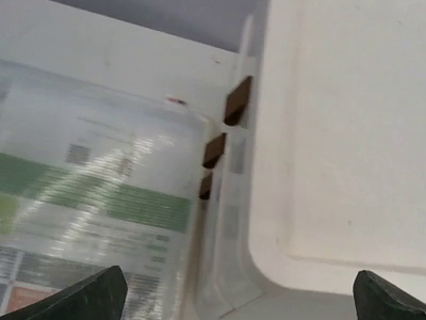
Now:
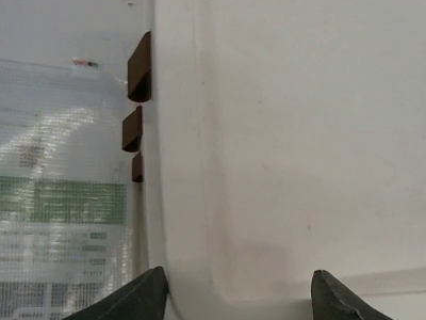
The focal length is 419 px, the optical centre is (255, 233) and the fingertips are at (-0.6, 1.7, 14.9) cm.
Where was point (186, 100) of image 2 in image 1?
[275, 121]
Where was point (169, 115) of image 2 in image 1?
[263, 128]
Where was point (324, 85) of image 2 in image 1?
[372, 126]
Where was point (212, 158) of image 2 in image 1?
[287, 163]
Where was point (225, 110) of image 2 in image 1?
[299, 133]
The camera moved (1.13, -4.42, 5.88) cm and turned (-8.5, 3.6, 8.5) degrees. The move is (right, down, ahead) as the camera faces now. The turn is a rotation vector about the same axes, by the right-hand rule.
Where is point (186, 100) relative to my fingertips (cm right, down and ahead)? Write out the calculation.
Match in image 1: (275, 121)
Lens distortion: small
Without the rotation = (275, 121) rotated by (8.5, -3.6, -8.5) degrees = (227, 51)
Shift in y = 51 - 100 = -49 px
Pixels from centre = 51 - 233 = -182 px
Depth = (focal length × move down - pixels from centre × move ahead) / shift = (419 × (-4.42) - (-182) × 5.88) / (-49) = (-1851.98 - (-1070.16)) / (-49) = -781.82 / (-49) = 16.0 cm
Right of the camera = (x - centre x) × depth / focal length = (186 - 255) × 16.0 / 419 = -2.6 cm
Down from the camera = (y - centre y) × depth / focal length = (100 - 233) × 16.0 / 419 = -5.1 cm
Offset = (right, down, depth) - fingertips = (-2.6, -5.1, 16.0) - (-0.6, 1.7, 14.9) = (-2.0, -6.8, 1.1) cm
If I closed now, would that point be between the fingertips? no
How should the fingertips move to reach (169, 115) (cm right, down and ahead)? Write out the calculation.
Match in image 1: (263, 128)
Lens distortion: small
Without the rotation = (263, 128) rotated by (8.5, -3.6, -8.5) degrees = (215, 61)
Shift in y = 61 - 115 = -54 px
Pixels from centre = 61 - 233 = -172 px
Depth = (focal length × move down - pixels from centre × move ahead) / shift = (419 × (-4.42) - (-172) × 5.88) / (-54) = (-1851.98 - (-1011.36)) / (-54) = -840.62 / (-54) = 15.6 cm
Right of the camera = (x - centre x) × depth / focal length = (169 - 255) × 15.6 / 419 = -3.2 cm
Down from the camera = (y - centre y) × depth / focal length = (115 - 233) × 15.6 / 419 = -4.4 cm
Offset = (right, down, depth) - fingertips = (-3.2, -4.4, 15.6) - (-0.6, 1.7, 14.9) = (-2.6, -6.1, 0.7) cm
If I closed now, would that point be between the fingertips? no
